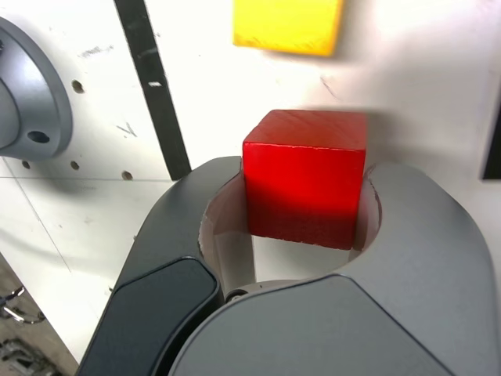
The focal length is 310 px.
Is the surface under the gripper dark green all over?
No, it's mostly white.

what depth is the red cube at pixel (305, 178) at
(Unit: m)
0.103 metres.

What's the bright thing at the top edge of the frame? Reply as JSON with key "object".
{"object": "yellow block"}

Can I get the width of the red cube at pixel (305, 178) (m)?
0.040 metres.

What's the distance to the yellow cube at pixel (287, 25) from the camera position (m)?
0.113 metres.

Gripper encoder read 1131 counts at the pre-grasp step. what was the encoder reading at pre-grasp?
1131 counts

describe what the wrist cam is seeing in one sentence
A dark grey gripper is around a red block over a white work surface, with a yellow block and black strips nearby.

